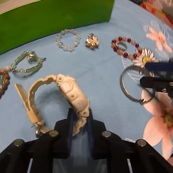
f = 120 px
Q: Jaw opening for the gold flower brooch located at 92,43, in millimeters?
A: 23 mm.
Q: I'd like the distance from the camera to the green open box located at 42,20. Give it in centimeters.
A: 16.0 cm.
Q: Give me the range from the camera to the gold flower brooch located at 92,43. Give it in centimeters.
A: 17.5 cm.
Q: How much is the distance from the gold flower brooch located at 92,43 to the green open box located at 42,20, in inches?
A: 3.6 in.
